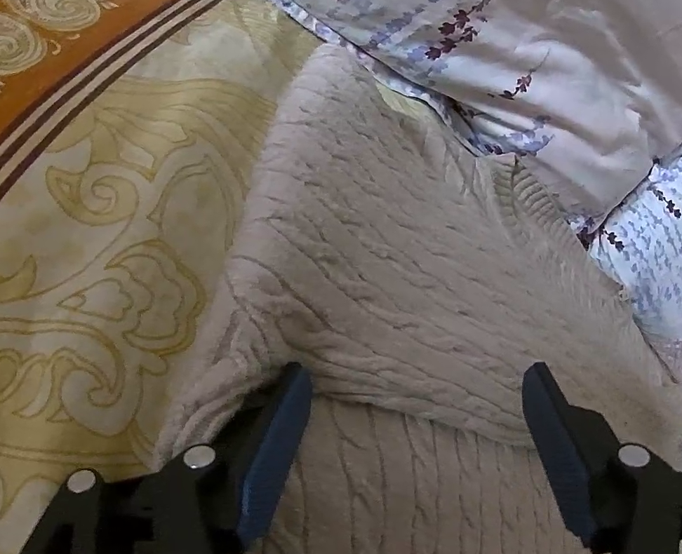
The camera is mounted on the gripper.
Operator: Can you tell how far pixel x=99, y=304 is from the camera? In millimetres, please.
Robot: 105
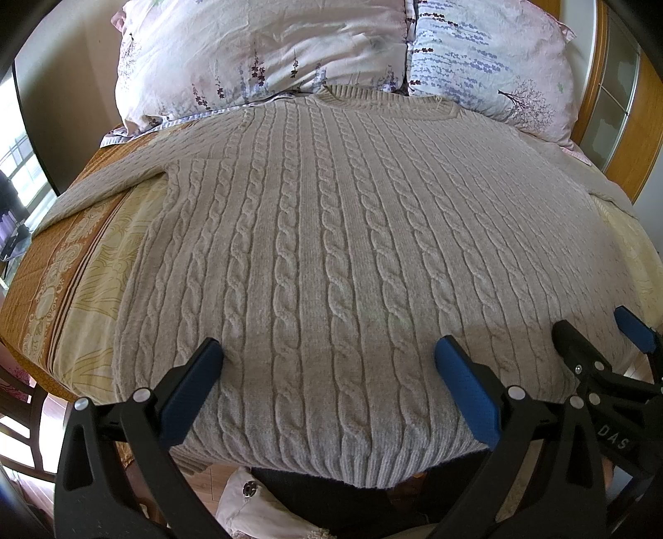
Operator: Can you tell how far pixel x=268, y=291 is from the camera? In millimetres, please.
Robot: 114
